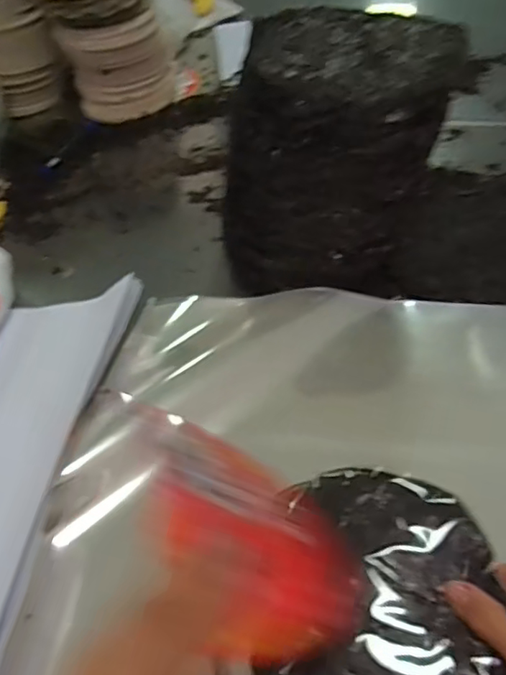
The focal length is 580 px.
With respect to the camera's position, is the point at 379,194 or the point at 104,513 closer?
the point at 104,513

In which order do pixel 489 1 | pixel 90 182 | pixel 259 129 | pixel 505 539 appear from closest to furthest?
pixel 505 539, pixel 259 129, pixel 90 182, pixel 489 1

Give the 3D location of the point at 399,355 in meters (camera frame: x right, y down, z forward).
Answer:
(0.136, 0.017, 0.545)

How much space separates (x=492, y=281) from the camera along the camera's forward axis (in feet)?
2.01

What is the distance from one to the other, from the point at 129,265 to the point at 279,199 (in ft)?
0.82

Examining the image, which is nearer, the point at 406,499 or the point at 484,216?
the point at 406,499

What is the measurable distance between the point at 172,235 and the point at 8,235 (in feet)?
0.70

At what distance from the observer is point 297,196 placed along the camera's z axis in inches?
20.39

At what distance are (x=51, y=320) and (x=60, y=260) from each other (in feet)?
0.39

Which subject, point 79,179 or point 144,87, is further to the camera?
point 144,87

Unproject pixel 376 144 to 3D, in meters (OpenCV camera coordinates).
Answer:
(0.103, -0.162, 0.483)

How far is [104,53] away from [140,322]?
45.8 centimetres

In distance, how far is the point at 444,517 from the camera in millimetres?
381

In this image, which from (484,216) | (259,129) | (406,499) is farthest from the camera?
(484,216)

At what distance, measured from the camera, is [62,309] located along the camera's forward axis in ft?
2.04

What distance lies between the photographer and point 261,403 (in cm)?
51.8

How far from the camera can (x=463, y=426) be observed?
0.50 meters

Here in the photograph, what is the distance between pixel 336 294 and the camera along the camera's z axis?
619mm

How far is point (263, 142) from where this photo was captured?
1.657ft

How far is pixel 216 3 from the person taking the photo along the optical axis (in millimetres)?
1143

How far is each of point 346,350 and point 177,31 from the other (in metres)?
0.71

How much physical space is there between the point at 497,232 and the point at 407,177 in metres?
0.20

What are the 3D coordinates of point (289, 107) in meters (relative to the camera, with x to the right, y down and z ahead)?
(0.030, -0.193, 0.478)
